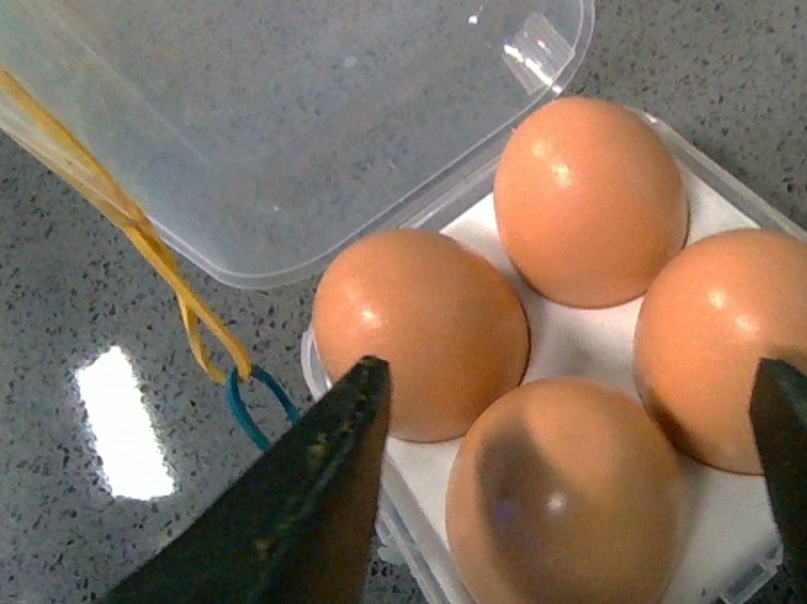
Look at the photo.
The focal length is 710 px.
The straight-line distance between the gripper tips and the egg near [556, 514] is 23 mm.
